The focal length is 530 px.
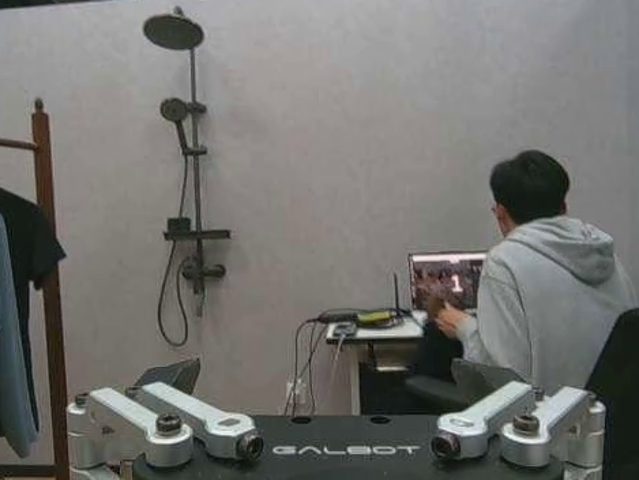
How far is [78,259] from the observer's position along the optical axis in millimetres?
2436

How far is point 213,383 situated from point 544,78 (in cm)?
195.2

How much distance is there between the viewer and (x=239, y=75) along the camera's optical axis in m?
2.37

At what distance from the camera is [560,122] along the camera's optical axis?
2.27 m

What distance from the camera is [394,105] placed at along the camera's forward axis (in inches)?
91.33

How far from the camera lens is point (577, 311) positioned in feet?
4.04

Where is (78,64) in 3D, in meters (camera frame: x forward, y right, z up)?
(2.422, -1.109, 0.806)

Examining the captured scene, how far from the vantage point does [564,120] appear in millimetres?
2267

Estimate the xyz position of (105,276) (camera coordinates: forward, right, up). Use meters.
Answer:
(2.428, -0.985, -0.167)

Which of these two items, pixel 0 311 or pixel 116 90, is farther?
pixel 116 90

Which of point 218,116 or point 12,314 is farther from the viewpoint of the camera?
point 218,116

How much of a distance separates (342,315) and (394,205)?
1.838ft

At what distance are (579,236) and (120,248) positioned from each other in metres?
1.91

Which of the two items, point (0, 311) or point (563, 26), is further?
point (563, 26)

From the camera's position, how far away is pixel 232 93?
2372mm

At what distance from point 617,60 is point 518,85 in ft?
1.34

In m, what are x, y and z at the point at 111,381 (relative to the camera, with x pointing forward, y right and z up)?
(2.402, -0.953, -0.646)

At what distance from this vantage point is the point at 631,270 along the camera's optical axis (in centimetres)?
222.5

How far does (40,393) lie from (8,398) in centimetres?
132.2

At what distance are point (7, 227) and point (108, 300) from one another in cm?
109.8

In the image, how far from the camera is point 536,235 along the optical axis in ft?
4.25
